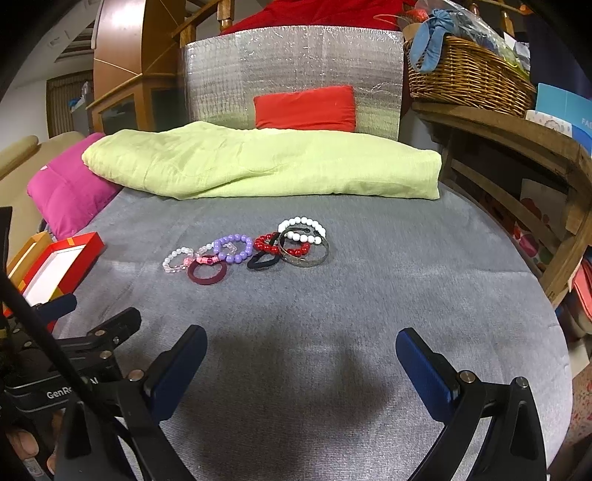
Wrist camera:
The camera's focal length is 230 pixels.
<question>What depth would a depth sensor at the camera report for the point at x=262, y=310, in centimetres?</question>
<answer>21.1</answer>
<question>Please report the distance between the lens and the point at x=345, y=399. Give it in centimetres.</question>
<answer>14.3</answer>
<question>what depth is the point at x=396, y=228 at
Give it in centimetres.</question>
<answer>32.7</answer>
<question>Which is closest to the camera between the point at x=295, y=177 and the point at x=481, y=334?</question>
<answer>point at x=481, y=334</answer>
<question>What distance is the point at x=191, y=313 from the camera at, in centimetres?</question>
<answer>20.5</answer>
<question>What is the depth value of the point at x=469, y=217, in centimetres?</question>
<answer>36.4</answer>
